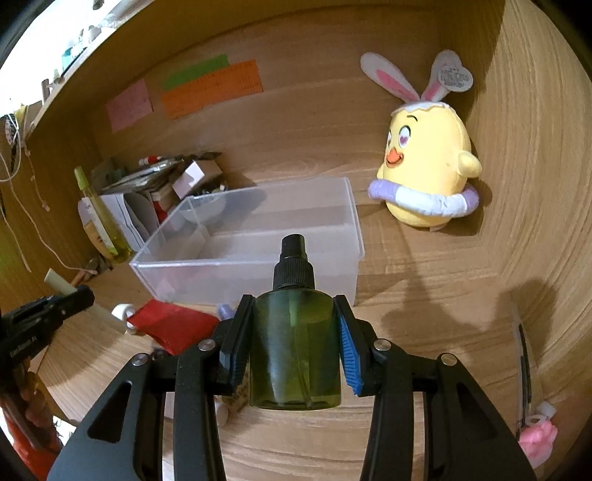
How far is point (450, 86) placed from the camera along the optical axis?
0.192 m

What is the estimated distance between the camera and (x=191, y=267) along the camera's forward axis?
0.212 metres

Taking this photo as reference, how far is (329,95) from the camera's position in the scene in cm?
31.5

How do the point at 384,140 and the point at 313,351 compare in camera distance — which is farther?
the point at 384,140

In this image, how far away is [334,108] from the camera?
32.9cm

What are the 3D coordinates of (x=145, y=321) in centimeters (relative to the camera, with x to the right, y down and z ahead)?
(-17.5, 9.0, 22.0)

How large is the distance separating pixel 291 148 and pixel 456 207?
291 mm

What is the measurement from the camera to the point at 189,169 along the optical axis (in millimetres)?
360

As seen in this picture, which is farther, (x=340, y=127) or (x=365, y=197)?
(x=365, y=197)

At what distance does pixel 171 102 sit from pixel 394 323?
51.6 centimetres

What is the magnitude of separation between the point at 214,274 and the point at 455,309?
9.96 inches

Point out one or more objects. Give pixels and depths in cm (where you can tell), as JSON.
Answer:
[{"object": "pink toy", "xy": [538, 440]}, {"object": "dark green spray bottle", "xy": [294, 351], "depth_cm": 8.1}, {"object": "yellow chick plush", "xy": [426, 166], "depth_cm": 22.3}, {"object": "red pouch", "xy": [170, 326], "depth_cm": 20.7}]

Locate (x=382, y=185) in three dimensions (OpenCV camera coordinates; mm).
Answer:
(113, -75, 265)

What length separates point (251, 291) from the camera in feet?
0.746

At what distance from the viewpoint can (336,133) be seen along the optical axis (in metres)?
0.355

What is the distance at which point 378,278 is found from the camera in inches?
9.80

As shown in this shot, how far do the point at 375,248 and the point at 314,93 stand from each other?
10.52 inches
